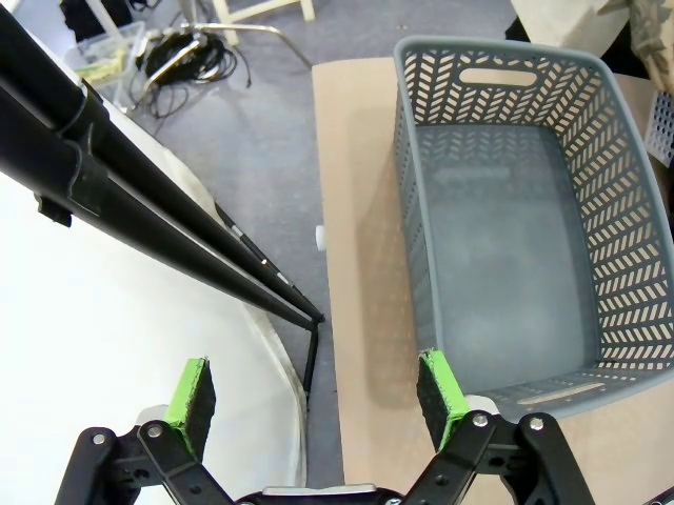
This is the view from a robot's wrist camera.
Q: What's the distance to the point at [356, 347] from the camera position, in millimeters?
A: 349 millimeters
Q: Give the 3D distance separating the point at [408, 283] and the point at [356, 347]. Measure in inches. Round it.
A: 3 inches
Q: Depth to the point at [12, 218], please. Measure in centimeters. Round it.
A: 36 centimeters
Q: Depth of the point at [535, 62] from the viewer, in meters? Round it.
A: 0.30 meters
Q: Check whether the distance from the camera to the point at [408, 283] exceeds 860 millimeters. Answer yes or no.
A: No
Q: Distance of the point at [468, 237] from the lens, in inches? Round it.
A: 14 inches
